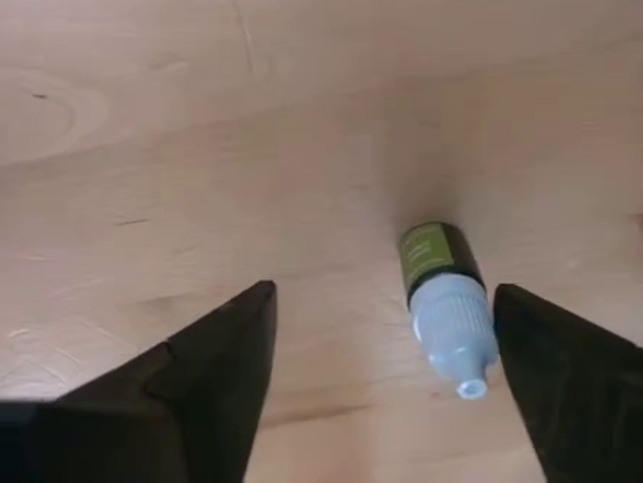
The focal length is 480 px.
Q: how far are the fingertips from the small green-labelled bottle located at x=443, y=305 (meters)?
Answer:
Approx. 0.014 meters
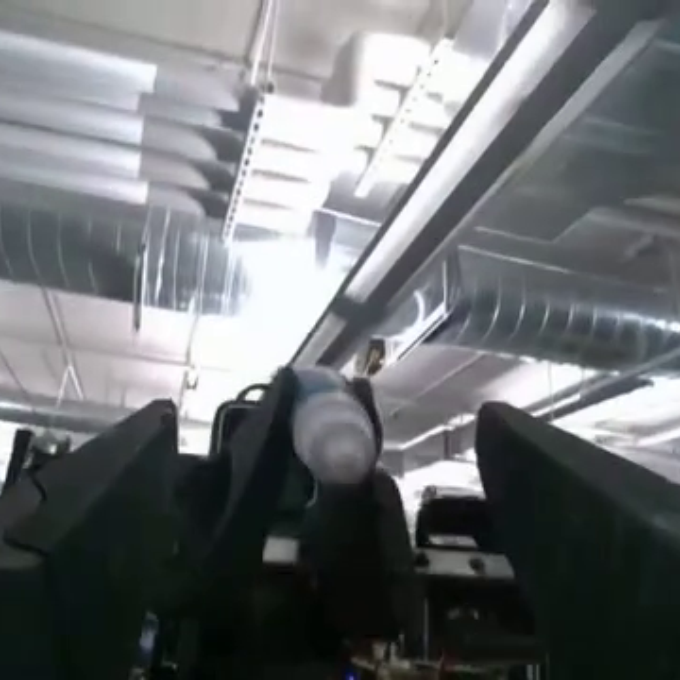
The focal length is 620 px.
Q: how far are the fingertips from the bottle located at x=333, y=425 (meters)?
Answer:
Approx. 0.030 meters
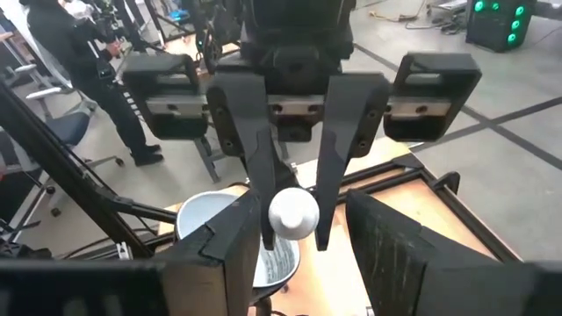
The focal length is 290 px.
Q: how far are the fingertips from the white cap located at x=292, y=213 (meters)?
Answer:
Approx. 0.006 meters
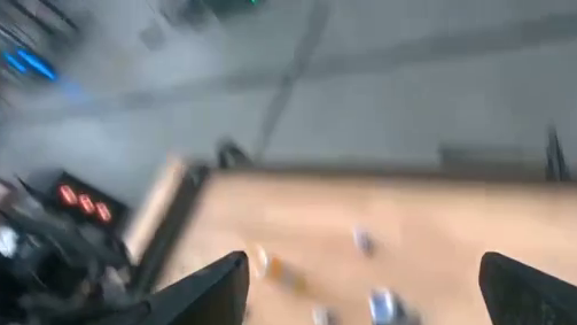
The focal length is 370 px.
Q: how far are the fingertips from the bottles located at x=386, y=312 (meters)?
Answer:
Approx. 0.397 meters
